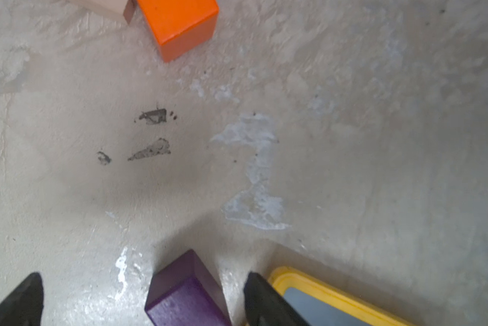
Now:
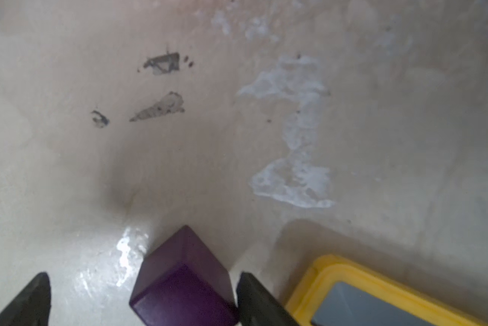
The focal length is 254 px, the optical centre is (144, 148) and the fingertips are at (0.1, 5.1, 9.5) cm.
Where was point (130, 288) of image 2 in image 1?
[126, 301]
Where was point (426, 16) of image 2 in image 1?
[341, 88]
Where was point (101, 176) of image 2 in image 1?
[104, 204]
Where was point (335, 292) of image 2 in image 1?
[288, 296]
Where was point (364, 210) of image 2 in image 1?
[310, 231]
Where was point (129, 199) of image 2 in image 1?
[126, 223]
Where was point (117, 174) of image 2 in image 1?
[117, 202]
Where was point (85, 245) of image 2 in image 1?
[89, 263]
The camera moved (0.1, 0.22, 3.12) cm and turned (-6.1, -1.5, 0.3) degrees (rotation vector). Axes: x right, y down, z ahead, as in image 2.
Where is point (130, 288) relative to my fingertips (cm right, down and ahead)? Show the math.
Same point in image 1: (126, 301)
Lens distortion: small, but non-square pixels can throw off triangulation
Depth by eye ≈ 13.0 cm
Right of the camera ≈ -0.7 cm
Down from the camera ≈ 6.7 cm
From the fingertips = (right, down, depth) - fingertips = (-0.7, 6.7, 13.0) - (0.1, 5.1, 9.5) = (-0.8, 1.6, 3.5) cm
Between the fingers? no
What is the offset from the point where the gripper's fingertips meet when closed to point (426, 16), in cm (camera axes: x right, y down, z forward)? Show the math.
Same point in image 1: (341, 88)
Lens distortion: small
Without the rotation = (341, 88) rotated by (6.1, 1.5, -0.3) degrees = (358, 56)
Shift in x = 358 - 426 = -68 px
Pixels from centre = 358 - 144 = 214 px
Depth = (focal length * move right - pixels from centre * move ahead) / shift = (254 * 0.1 - 214 * 3.12) / (-68) = (25.4 - 667.68) / (-68) = -642.28 / (-68) = 9.4 cm
Right of the camera ≈ 10.4 cm
Down from the camera ≈ -4.6 cm
From the fingertips = (right, down, depth) - fingertips = (10.4, -4.6, 9.4) - (0.1, 5.1, 9.5) = (10.3, -9.7, -0.1) cm
Between the fingers? no
